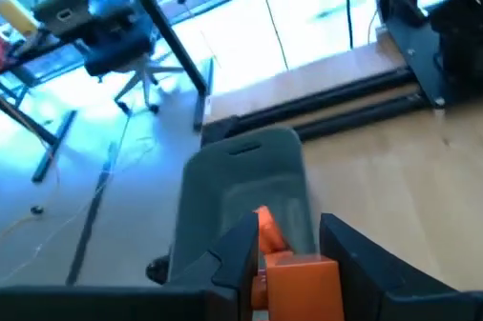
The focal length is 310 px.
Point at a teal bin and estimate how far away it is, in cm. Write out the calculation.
Pixel: (243, 174)
Endpoints: (178, 211), (307, 187)
Size in pixels = sqrt((307 - 178)^2 + (211 - 187)^2) = 131 px
Physical size ≈ 16.2 cm
Depth = focal length * physical size / size in pixels = 310 * 16.2 / 131 = 38.3 cm
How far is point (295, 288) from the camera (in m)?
0.083
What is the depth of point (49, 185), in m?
2.320
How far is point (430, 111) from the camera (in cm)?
40.5
